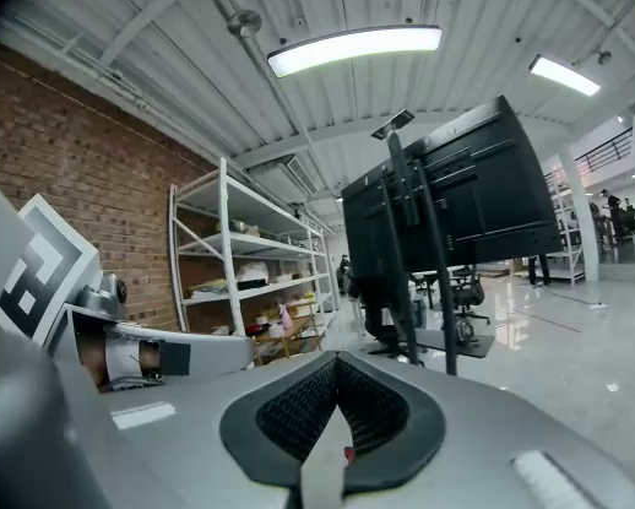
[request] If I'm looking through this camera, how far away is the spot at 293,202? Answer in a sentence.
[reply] Its depth is about 376 cm.
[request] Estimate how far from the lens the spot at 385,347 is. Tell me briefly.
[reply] 198 cm, roughly.
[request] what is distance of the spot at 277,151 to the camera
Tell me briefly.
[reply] Around 224 cm.
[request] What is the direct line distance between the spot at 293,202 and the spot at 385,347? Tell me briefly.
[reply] Approximately 311 cm.
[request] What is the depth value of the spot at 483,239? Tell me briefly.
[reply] 56 cm, roughly.
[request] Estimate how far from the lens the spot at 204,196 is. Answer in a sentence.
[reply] It's 142 cm away.
